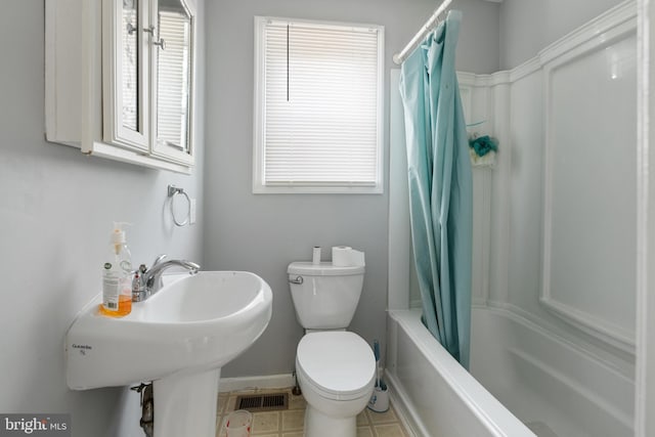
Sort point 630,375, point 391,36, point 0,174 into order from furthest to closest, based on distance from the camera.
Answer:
point 391,36
point 630,375
point 0,174

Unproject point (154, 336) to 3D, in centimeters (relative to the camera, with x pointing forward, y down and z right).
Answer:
(75, 26, -39)

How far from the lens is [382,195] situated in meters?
2.04

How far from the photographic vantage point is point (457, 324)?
151 centimetres

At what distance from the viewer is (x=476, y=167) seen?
6.68ft

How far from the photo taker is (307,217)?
1988 millimetres

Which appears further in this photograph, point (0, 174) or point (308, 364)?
point (308, 364)

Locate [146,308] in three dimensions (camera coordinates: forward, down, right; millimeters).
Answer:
(933, 252, -506)

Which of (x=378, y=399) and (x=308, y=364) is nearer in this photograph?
(x=308, y=364)

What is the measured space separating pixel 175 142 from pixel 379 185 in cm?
119

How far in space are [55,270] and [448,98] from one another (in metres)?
1.46

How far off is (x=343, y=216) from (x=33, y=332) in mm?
1537

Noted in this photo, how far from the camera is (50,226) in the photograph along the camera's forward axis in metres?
0.69

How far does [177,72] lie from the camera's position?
1.25 metres

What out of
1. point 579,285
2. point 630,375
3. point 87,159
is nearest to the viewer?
point 87,159

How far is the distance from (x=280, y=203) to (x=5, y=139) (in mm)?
1427

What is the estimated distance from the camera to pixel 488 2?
82.7 inches

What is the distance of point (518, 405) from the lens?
173cm

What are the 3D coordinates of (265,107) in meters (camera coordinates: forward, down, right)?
(1.96, -0.65, -0.36)

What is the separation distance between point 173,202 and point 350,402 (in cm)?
109

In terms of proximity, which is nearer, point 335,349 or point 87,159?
point 87,159

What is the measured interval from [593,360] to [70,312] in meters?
1.92

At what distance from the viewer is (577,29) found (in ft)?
5.08
